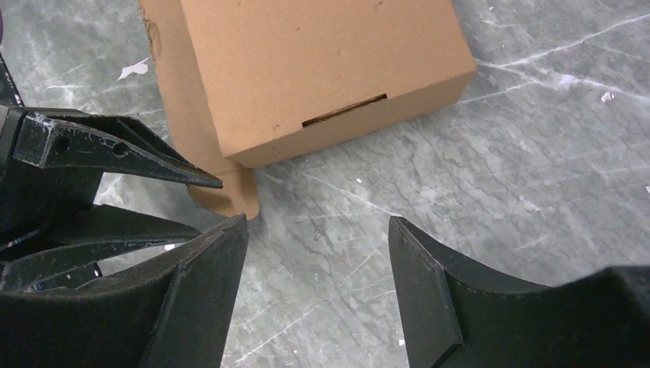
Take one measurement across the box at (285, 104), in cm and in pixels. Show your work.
Physical size ≈ 24.0 cm
Edge pixels: (165, 104), (449, 104)
Size in pixels = 449 − 165 = 284 px
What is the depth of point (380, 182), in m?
0.279
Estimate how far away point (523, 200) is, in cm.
26.1
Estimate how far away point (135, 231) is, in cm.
22.1
